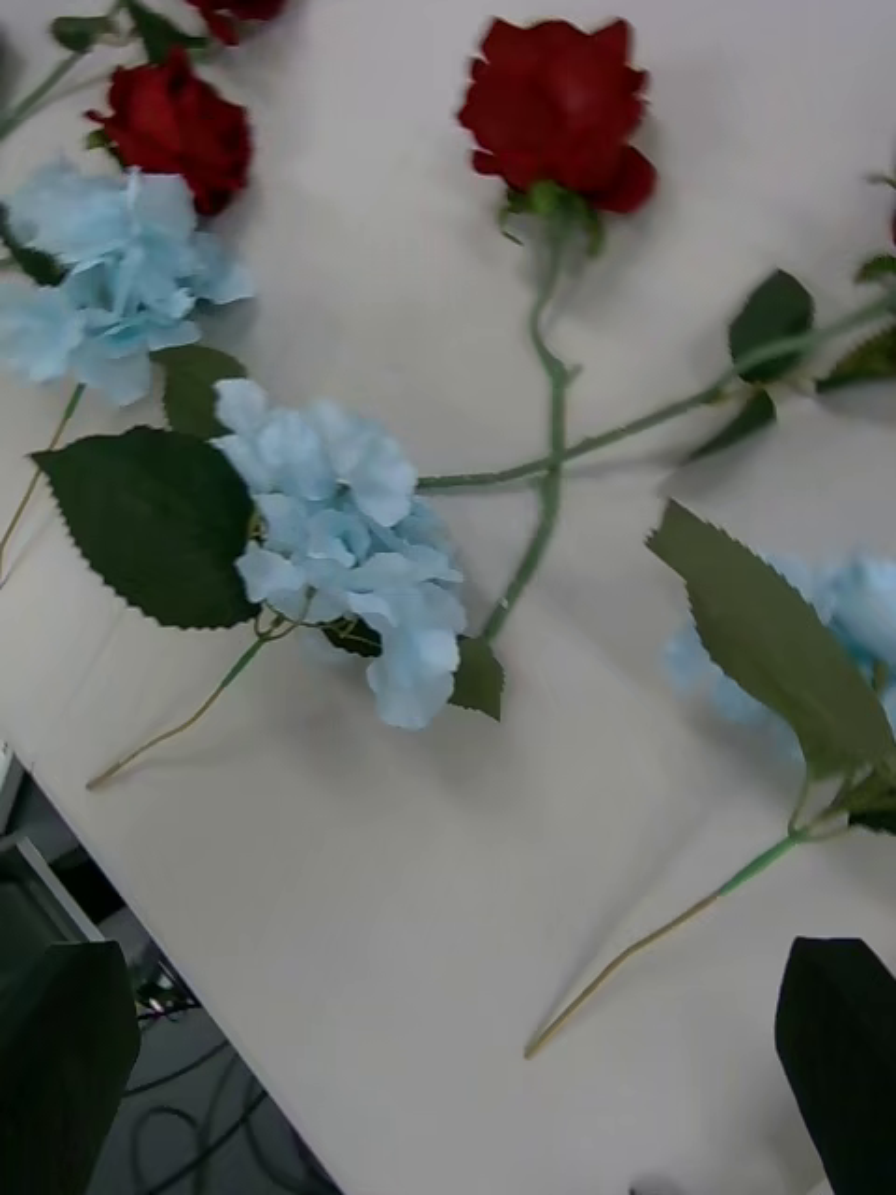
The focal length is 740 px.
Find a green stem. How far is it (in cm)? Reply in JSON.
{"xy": [867, 312], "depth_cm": 30.2}
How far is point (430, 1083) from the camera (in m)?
0.363
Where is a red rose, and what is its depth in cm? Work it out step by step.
Location: (549, 101)
Opposite edges: (460, 115), (643, 115)
Span in pixels = 643 − 460 = 183 px
Real span ≈ 8.1 cm
Depth = focal length × real span ÷ span in pixels = 740 × 8.1 ÷ 183 = 32.8 cm
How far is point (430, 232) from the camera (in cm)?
38.8
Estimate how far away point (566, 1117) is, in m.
0.335
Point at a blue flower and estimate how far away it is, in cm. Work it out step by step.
Location: (336, 512)
Opposite edges: (245, 582), (434, 513)
Span in pixels = √((434 − 245)² + (582 − 513)²) = 201 px
Real span ≈ 8.9 cm
Depth = focal length × real span ÷ span in pixels = 740 × 8.9 ÷ 201 = 32.8 cm
